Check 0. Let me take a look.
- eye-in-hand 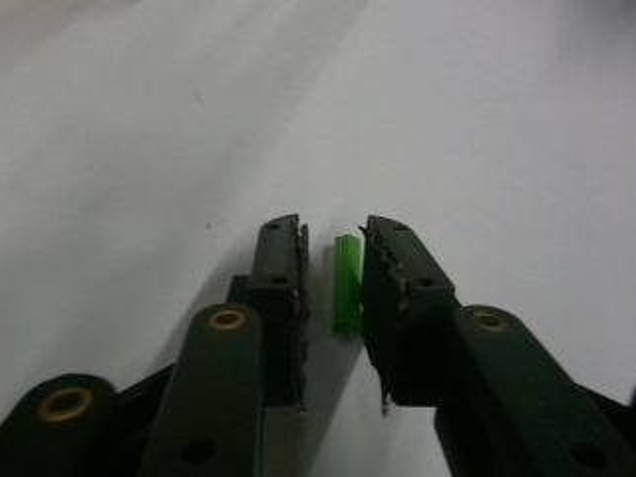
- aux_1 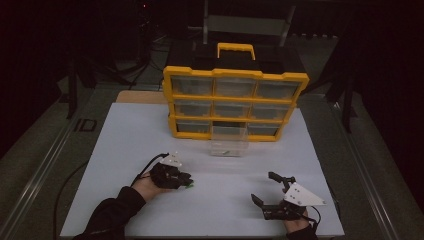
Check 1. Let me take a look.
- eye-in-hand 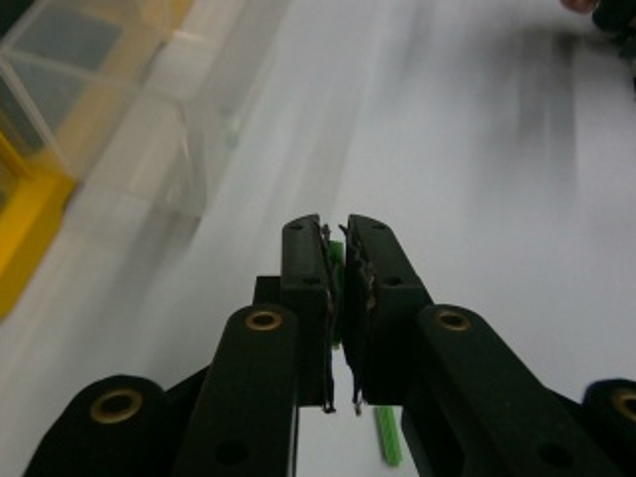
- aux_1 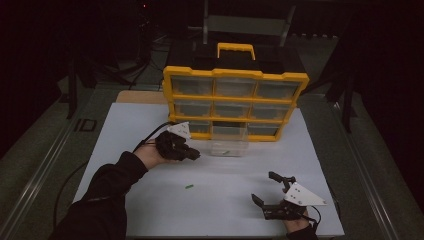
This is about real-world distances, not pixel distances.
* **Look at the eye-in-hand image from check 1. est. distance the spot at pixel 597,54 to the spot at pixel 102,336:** 38.4 cm
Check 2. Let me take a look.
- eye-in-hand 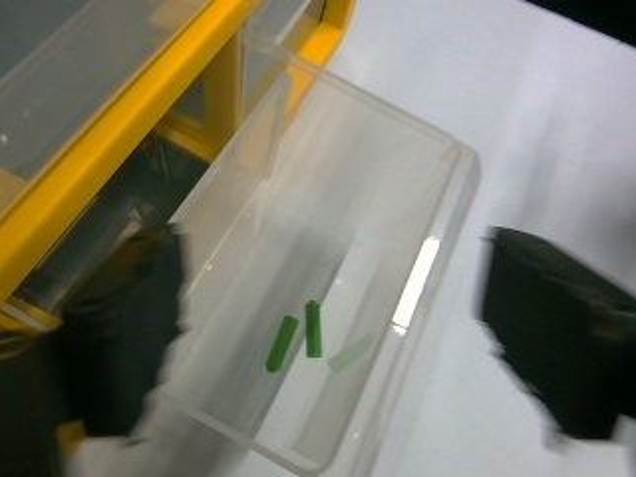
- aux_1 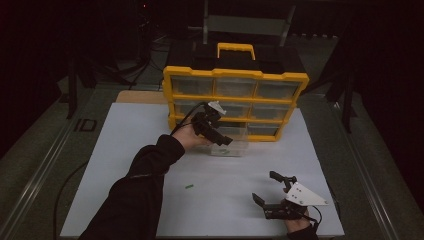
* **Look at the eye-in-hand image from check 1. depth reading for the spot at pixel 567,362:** 22.5 cm
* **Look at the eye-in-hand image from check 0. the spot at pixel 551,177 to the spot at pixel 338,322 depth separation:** 5.2 cm
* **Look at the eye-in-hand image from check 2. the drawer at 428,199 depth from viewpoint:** 15.2 cm
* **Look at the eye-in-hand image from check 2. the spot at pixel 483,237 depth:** 26.5 cm
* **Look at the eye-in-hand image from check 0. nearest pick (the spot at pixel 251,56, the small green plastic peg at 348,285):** the small green plastic peg at 348,285
